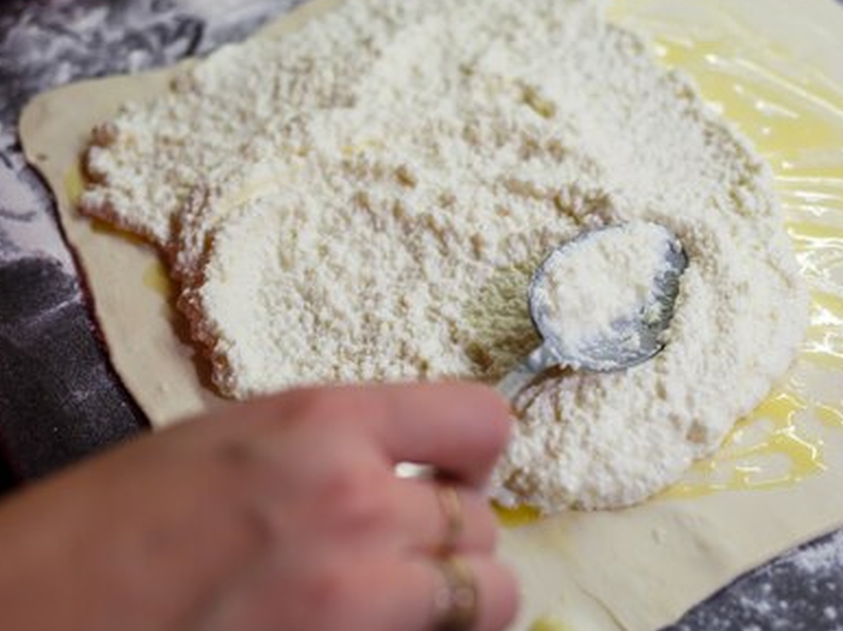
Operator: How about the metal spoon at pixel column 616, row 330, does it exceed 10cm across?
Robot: no
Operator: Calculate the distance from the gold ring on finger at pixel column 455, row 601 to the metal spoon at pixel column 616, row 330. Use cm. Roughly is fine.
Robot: 15cm
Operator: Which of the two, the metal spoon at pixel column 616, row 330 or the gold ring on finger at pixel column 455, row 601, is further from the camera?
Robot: the metal spoon
